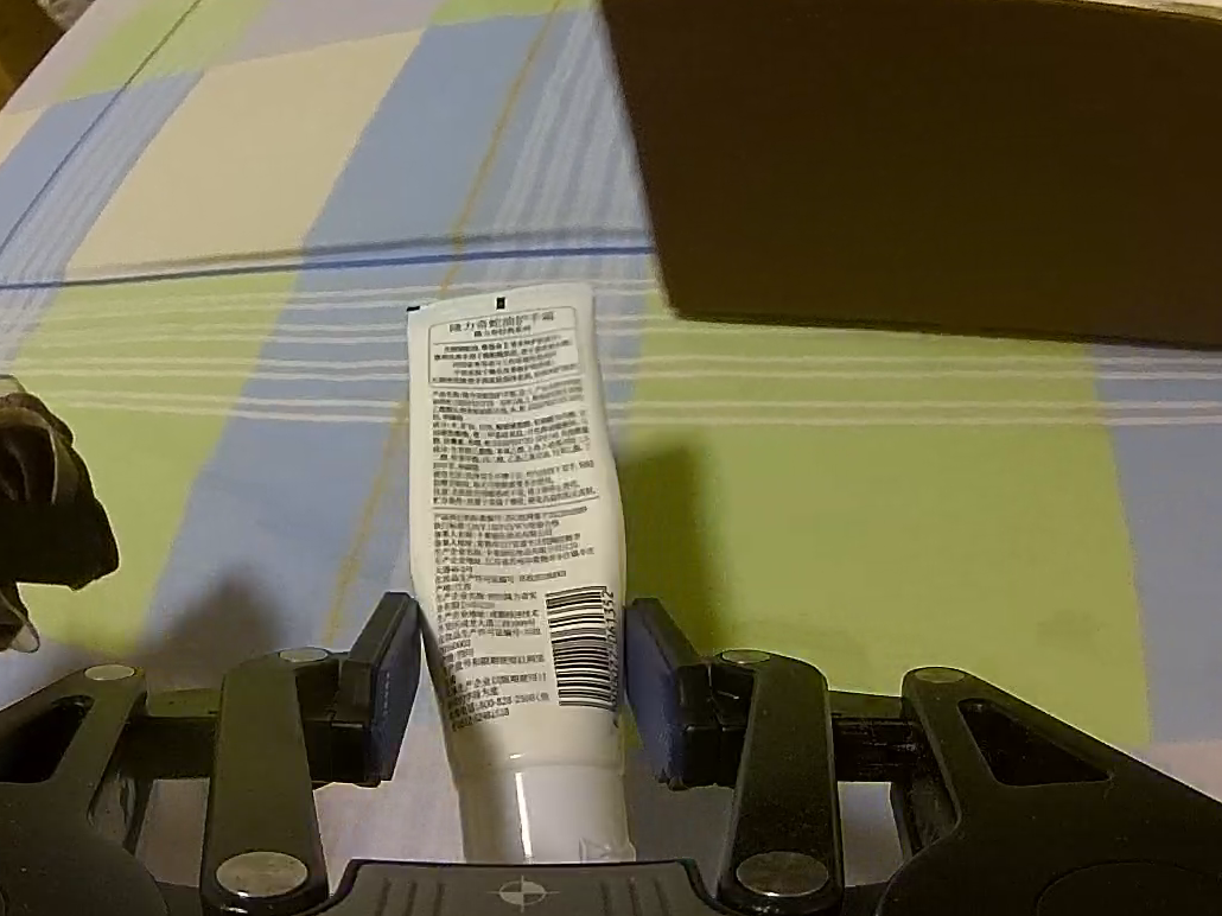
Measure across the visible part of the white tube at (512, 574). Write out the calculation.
True size ≈ 3.5 cm
Edges: (415, 577), (622, 571)
Size in pixels = √((622 - 415)² + (577 - 571)²) = 207 px
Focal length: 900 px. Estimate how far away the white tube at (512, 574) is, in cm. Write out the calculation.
Distance = focal length · true size / size in pixels = 900 · 3.5 / 207 = 15.2 cm
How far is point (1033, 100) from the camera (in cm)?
17.9
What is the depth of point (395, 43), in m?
0.443
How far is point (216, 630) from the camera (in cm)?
25.8
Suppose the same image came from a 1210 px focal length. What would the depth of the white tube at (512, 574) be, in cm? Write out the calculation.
Distance = focal length · true size / size in pixels = 1210 · 3.5 / 207 = 20.5 cm
